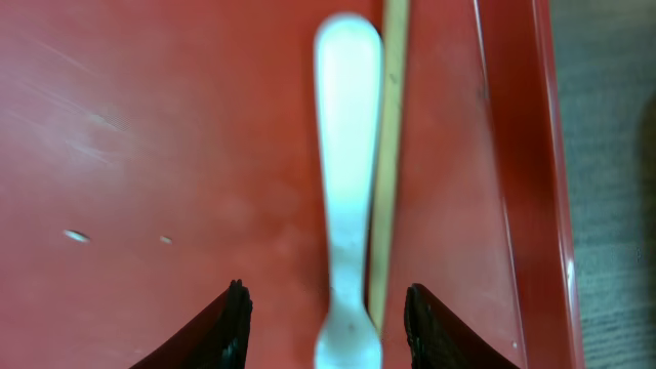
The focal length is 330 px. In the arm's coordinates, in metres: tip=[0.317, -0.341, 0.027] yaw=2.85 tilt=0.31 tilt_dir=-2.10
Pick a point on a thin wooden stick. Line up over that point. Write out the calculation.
Thin wooden stick: at (387, 175)
Where the gripper would land: (319, 258)
Offset right in the image: about 0.023 m
Offset up in the image: about 0.033 m
Image right, in the arm's axes = (cos(yaw), sin(yaw)) = (cos(2.85), sin(2.85)) = (-0.958, 0.287)
Image up, in the arm's axes = (-sin(yaw), cos(yaw)) = (-0.287, -0.958)
Move = offset right * image right + offset up * image up = 0.023 * (-0.958, 0.287) + 0.033 * (-0.287, -0.958) = (-0.032, -0.025) m
Goal = tip + move = (0.317, -0.341) + (-0.032, -0.025) = (0.285, -0.366) m
Length of the move = sqrt((-0.032)^2 + (-0.025)^2) = 0.041 m
Lined up before moving (within 0.02 m)? 0.041 >= 0.02, so no
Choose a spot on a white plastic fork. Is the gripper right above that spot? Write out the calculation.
White plastic fork: at (346, 205)
Where the gripper would land: (319, 258)
Offset right in the image: about 0.009 m
Offset up in the image: about 0.023 m
Image right, in the arm's axes = (cos(yaw), sin(yaw)) = (cos(2.85), sin(2.85)) = (-0.958, 0.287)
Image up, in the arm's axes = (-sin(yaw), cos(yaw)) = (-0.287, -0.958)
Move = offset right * image right + offset up * image up = 0.009 * (-0.958, 0.287) + 0.023 * (-0.287, -0.958) = (-0.015, -0.019) m
Goal = tip + move = (0.317, -0.341) + (-0.015, -0.019) = (0.302, -0.360) m
Length of the move = sqrt((-0.015)^2 + (-0.019)^2) = 0.024 m
Lined up (within 0.02 m)? 0.024 >= 0.02, so no
